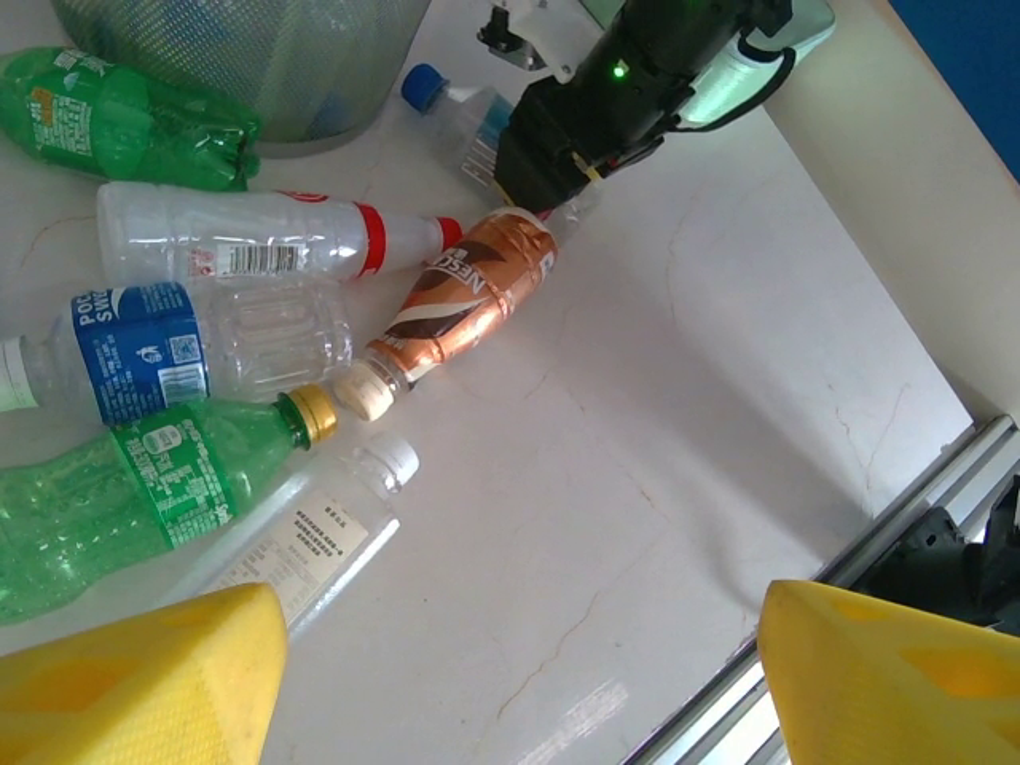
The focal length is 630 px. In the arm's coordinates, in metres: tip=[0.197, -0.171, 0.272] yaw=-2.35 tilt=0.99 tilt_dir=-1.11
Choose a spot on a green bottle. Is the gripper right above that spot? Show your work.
Green bottle: pixel (86, 513)
Going straight down, the gripper lands at: (292, 671)
Offset right in the image: about -0.094 m
Offset up in the image: about 0.054 m
Image right, in the arm's axes = (cos(yaw), sin(yaw)) = (cos(-2.35), sin(-2.35)) = (-0.703, -0.711)
Image up, in the arm's axes = (-sin(yaw), cos(yaw)) = (0.711, -0.703)
Move = offset right * image right + offset up * image up = -0.094 * (-0.703, -0.711) + 0.054 * (0.711, -0.703) = (0.104, 0.029) m
Target = tip + move = (0.197, -0.171) + (0.104, 0.029) = (0.301, -0.142) m
Length of the move = sqrt(0.104^2 + 0.029^2) = 0.108 m
Lined up (within 0.02 m)? 0.108 >= 0.02, so no
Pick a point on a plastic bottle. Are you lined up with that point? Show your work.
Plastic bottle: pixel (161, 231)
Going straight down, the gripper lands at: (292, 671)
Offset right in the image: about -0.096 m
Offset up in the image: about 0.189 m
Image right, in the arm's axes = (cos(yaw), sin(yaw)) = (cos(-2.35), sin(-2.35)) = (-0.703, -0.711)
Image up, in the arm's axes = (-sin(yaw), cos(yaw)) = (0.711, -0.703)
Move = offset right * image right + offset up * image up = -0.096 * (-0.703, -0.711) + 0.189 * (0.711, -0.703) = (0.202, -0.065) m
Target = tip + move = (0.197, -0.171) + (0.202, -0.065) = (0.399, -0.236) m
Length of the move = sqrt(0.202^2 + (-0.065)^2) = 0.212 m
Lined up (within 0.02 m)? 0.212 >= 0.02, so no
